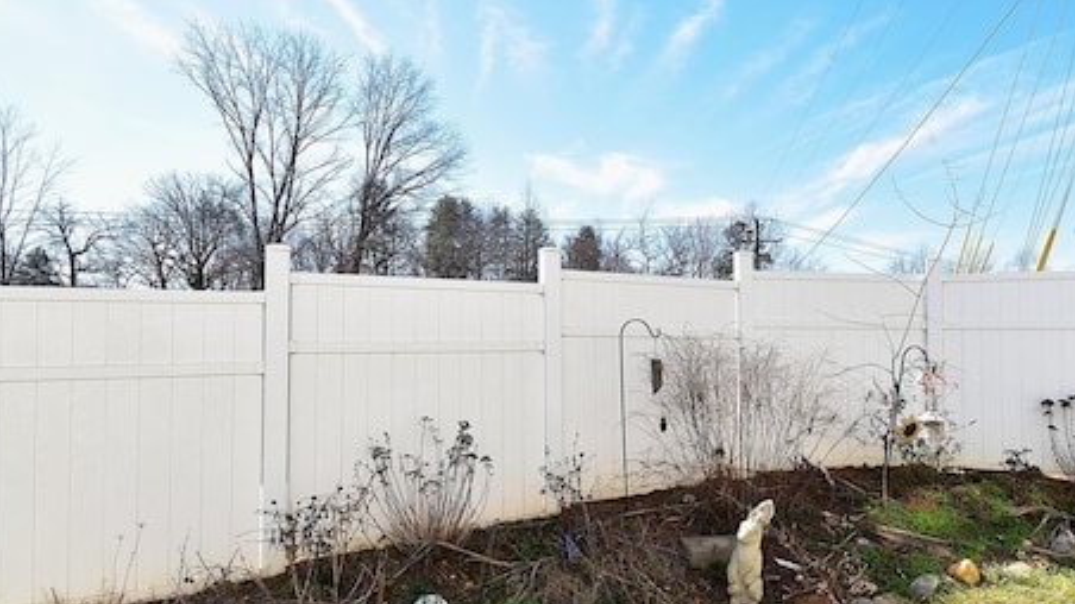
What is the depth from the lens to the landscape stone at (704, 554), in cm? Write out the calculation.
Opposite edges: (681, 543), (736, 541)
True size across the view: about 31.0 cm
Size in pixels = sqrt((736 - 681)^2 + (543 - 541)^2) = 55 px
Focal length: about 640 px
Depth = focal length * true size / size in pixels = 640 * 31.0 / 55 = 360.7 cm
